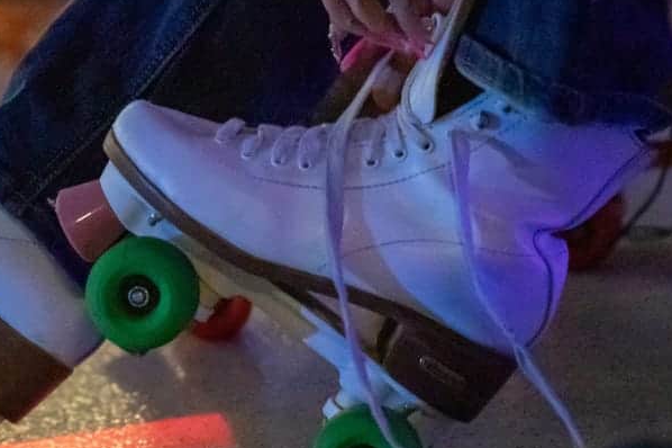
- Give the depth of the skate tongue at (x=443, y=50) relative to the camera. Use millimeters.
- The camera is 1206 mm from the skate tongue at (x=443, y=50).
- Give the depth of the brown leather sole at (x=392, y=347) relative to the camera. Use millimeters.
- The camera is 1238 mm from the brown leather sole at (x=392, y=347).
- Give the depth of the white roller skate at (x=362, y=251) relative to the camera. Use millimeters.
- The camera is 1219 mm from the white roller skate at (x=362, y=251).
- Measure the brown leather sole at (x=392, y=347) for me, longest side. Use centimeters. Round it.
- Probably 26 cm.
